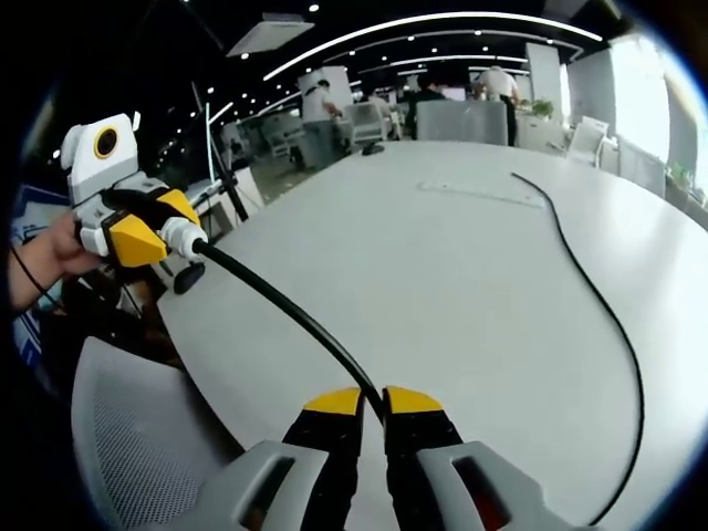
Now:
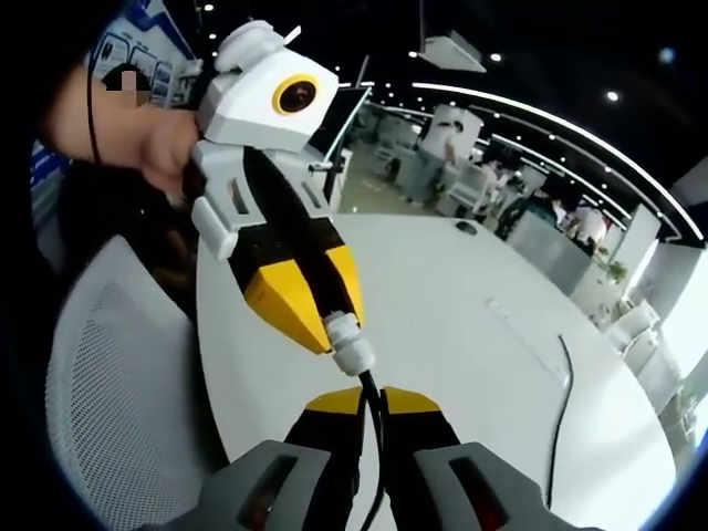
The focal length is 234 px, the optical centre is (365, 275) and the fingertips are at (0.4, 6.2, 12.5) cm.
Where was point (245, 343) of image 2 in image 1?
[221, 349]
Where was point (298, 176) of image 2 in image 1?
[139, 183]
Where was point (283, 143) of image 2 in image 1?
[120, 173]
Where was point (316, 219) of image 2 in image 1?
[151, 191]
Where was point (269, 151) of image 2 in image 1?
[115, 184]
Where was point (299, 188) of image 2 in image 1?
[139, 187]
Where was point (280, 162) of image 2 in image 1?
[125, 184]
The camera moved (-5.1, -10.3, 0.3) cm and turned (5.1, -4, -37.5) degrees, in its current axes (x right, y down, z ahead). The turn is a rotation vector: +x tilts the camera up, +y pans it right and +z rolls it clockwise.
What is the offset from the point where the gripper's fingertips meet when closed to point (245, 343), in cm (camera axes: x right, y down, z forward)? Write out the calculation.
Same point in image 1: (221, 349)
Lens distortion: too large to triangulate
Depth by eye ≈ 27.9 cm
Right of the camera ≈ -16.3 cm
Down from the camera ≈ 9.3 cm
Offset = (right, down, depth) − fingertips = (-16.3, 9.3, 27.9) − (0.4, 6.2, 12.5) = (-16.7, 3.1, 15.4) cm
Between the fingers? no
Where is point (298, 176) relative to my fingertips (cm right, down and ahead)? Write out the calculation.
Same point in image 1: (139, 183)
Lens distortion: too large to triangulate
Depth by eye ≈ 14.1 cm
Right of the camera ≈ -4.4 cm
Down from the camera ≈ -6.5 cm
Offset = (right, down, depth) − fingertips = (-4.4, -6.5, 14.1) − (0.4, 6.2, 12.5) = (-4.8, -12.7, 1.6) cm
Between the fingers? no
